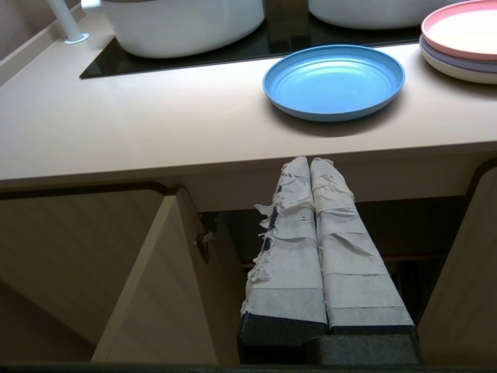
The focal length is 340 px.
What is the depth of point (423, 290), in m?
0.70
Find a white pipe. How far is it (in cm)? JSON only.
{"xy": [76, 37], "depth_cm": 77.3}
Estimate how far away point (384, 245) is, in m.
0.76
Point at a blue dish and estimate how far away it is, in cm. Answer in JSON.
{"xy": [332, 83], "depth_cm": 50.1}
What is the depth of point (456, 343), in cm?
83.4
